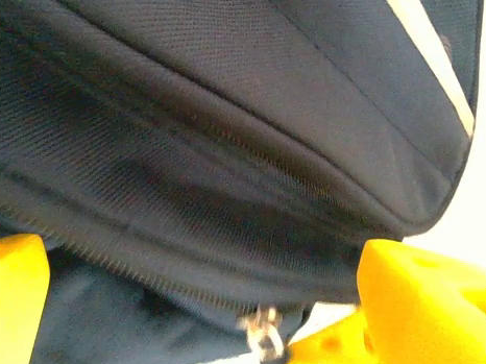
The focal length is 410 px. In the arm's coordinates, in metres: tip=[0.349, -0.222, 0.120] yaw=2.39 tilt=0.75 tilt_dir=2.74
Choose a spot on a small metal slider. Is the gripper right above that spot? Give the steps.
Small metal slider: at (262, 332)
Going straight down, the gripper lands at: (189, 250)
Error right in the picture ≈ 0.018 m
Error up in the picture ≈ -0.028 m
Picture right, in the arm's axes = (cos(yaw), sin(yaw)) = (cos(2.39), sin(2.39)) = (-0.731, 0.683)
Picture up, in the arm's axes = (-sin(yaw), cos(yaw)) = (-0.683, -0.731)
Move = error right × picture right + error up × picture up = 0.018 × (-0.731, 0.683) + (-0.028) × (-0.683, -0.731) = (0.006, 0.033) m
Goal = tip + move = (0.349, -0.222) + (0.006, 0.033) = (0.355, -0.189) m
Length of the move = √(0.006² + 0.033²) = 0.034 m
Lined up (within 0.02 m)? 0.034 ≥ 0.02, so no
